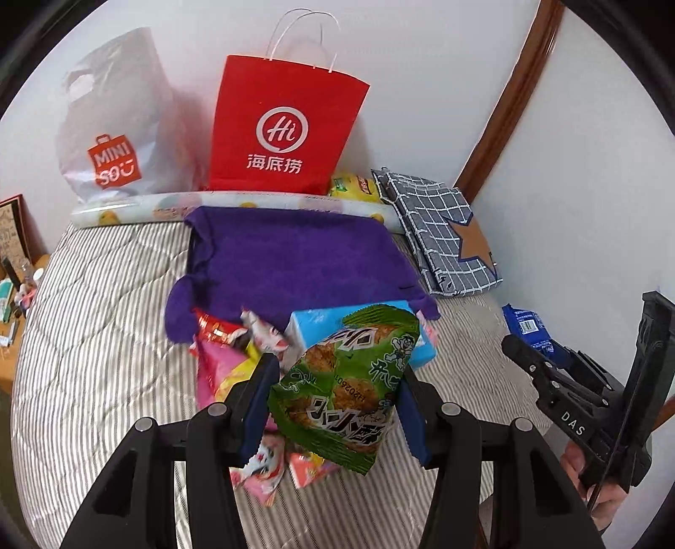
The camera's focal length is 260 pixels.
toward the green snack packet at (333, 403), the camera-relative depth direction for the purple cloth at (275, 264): closer
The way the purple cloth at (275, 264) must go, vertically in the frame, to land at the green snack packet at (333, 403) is down.
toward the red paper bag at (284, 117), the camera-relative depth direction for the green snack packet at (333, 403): farther
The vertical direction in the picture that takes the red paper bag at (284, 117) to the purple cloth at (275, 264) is down.
